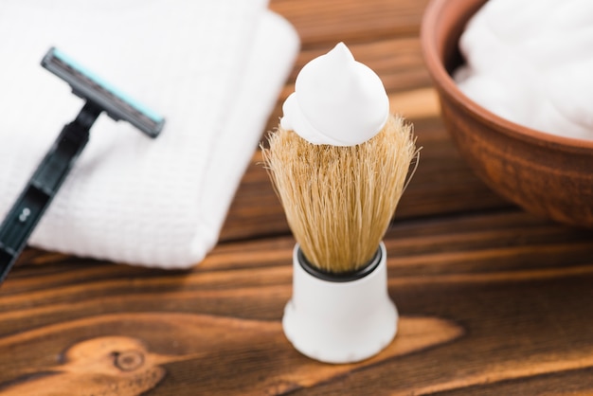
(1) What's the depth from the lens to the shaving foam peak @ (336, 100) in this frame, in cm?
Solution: 34.3 cm.
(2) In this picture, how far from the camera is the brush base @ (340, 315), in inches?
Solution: 15.3 in.
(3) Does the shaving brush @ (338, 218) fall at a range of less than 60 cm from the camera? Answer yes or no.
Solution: Yes.
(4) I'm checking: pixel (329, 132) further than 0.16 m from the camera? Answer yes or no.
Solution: Yes.
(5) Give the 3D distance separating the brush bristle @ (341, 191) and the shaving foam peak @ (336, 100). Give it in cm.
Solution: 3.3 cm.
